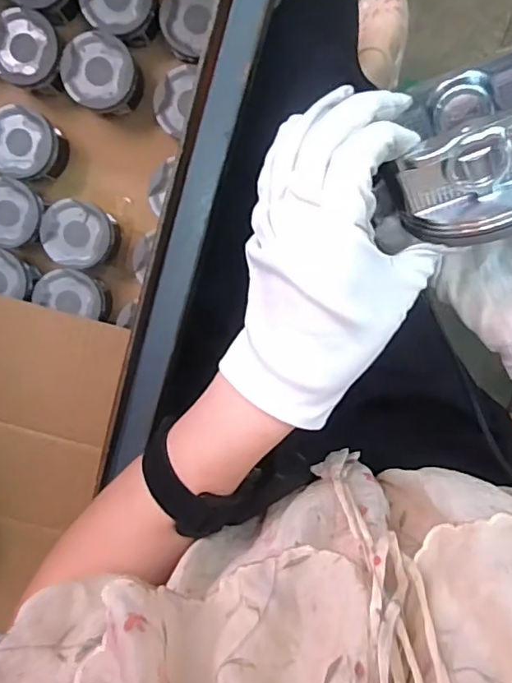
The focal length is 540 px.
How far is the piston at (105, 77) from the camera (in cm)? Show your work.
Endpoints: (99, 32), (100, 114)
Physical span: about 11.0 cm
Span in the image = sqrt((100 - 99)^2 + (114 - 32)^2) = 82 px
Depth = focal length * physical span / span in the image = 540 * 11.0 / 82 = 72.4 cm
